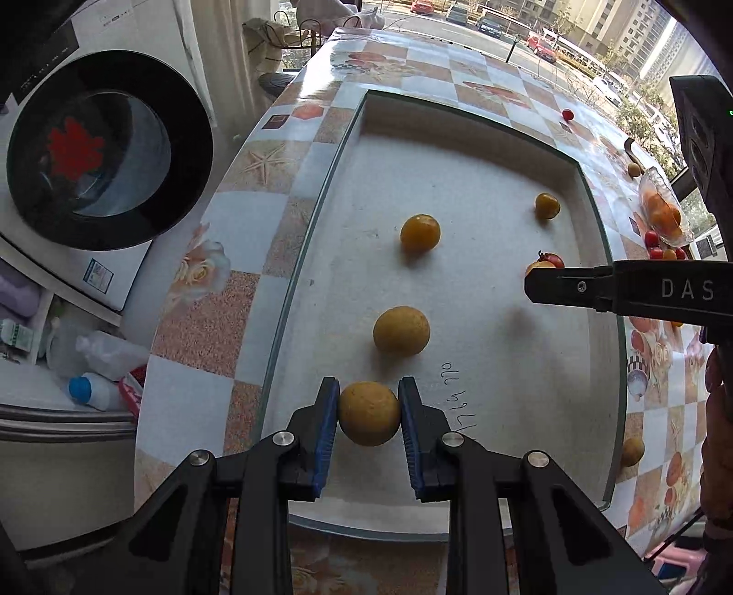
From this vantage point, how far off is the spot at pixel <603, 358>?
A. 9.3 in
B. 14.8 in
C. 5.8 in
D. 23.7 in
C
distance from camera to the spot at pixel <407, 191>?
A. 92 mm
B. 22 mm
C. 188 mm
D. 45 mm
C
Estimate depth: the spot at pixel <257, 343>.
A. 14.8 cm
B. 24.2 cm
A
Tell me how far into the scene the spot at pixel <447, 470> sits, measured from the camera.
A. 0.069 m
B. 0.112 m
A
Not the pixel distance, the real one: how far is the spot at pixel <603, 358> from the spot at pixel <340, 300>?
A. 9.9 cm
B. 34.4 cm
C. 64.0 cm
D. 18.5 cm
D
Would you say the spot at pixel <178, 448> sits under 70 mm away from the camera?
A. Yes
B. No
B
